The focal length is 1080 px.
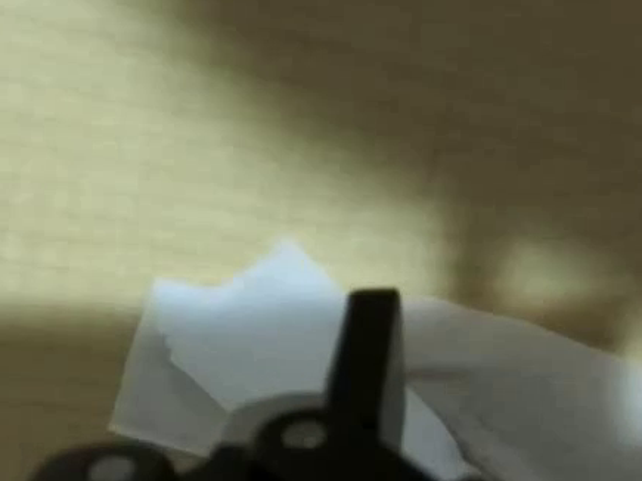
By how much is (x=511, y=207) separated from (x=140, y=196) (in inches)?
3.22

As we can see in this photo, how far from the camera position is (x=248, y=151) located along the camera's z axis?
24.5cm

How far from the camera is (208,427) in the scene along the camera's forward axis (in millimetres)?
247

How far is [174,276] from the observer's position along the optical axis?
248 millimetres

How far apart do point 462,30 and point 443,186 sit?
3.5 cm

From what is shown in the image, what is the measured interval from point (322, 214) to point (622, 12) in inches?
3.17

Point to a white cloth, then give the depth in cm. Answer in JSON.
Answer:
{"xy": [582, 415], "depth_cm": 23.7}

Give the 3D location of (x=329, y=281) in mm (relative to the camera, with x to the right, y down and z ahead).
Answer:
(2, 9, 243)

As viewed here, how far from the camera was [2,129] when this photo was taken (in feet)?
0.825

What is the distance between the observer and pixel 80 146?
0.249m

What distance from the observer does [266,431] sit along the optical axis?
11.8 centimetres

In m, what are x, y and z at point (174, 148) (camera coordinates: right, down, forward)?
(-0.031, -0.020, 0.247)

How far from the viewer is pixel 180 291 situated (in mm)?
247

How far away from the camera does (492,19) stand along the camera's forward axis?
23.7 centimetres

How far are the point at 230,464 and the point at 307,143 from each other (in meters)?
0.131
